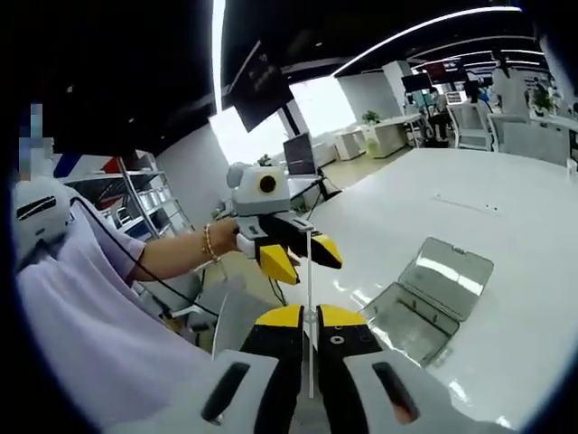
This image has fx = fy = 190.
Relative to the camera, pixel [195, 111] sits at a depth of 10.5 ft.
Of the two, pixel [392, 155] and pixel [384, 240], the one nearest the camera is pixel [384, 240].
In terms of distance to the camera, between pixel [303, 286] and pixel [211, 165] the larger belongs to pixel [211, 165].
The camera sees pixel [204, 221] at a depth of 14.0 ft.
